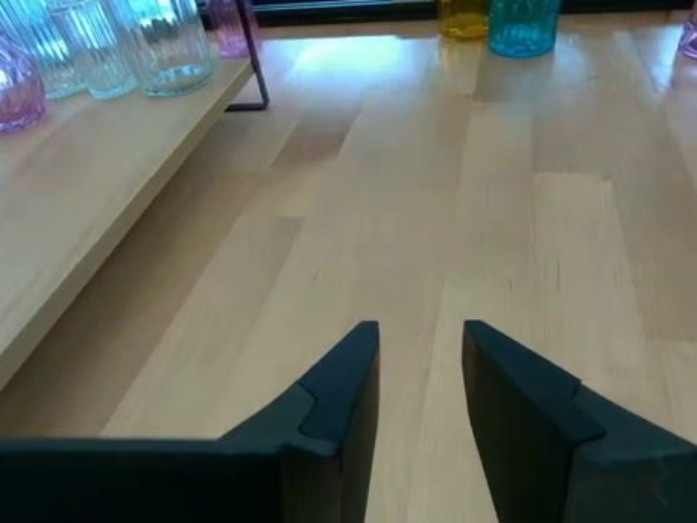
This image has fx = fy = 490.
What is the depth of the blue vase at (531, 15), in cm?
44.0
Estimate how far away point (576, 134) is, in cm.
35.1
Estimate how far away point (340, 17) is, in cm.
57.5
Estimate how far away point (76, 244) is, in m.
0.250
